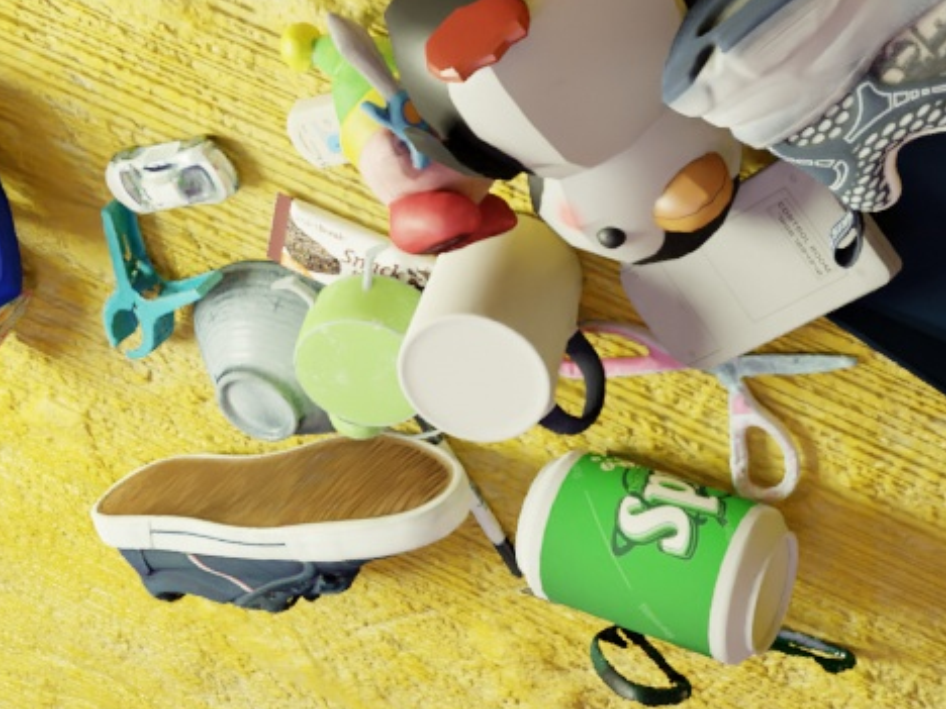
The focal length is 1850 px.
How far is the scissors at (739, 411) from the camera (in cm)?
100.0
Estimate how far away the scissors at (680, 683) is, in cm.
104.0
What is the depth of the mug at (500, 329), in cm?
96.2
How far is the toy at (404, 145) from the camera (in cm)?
89.3
